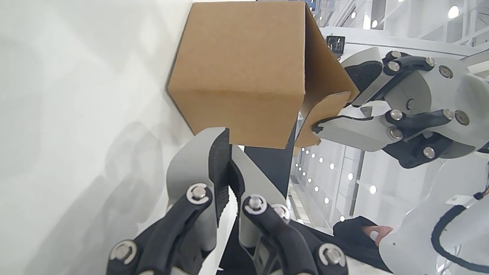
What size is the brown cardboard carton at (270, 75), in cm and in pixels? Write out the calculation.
True size ~ 10.8 cm
Opposite edges: (171, 75), (347, 75)
Size in pixels = 347 - 171 = 176 px
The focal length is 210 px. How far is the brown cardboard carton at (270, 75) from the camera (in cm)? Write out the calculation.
Depth = focal length * true size / size in pixels = 210 * 10.8 / 176 = 12.9 cm
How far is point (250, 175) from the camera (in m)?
0.103
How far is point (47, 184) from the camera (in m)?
0.062
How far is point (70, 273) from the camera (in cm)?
7.2
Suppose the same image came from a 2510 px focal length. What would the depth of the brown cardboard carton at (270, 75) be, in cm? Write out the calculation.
Depth = focal length * true size / size in pixels = 2510 * 10.8 / 176 = 154.0 cm
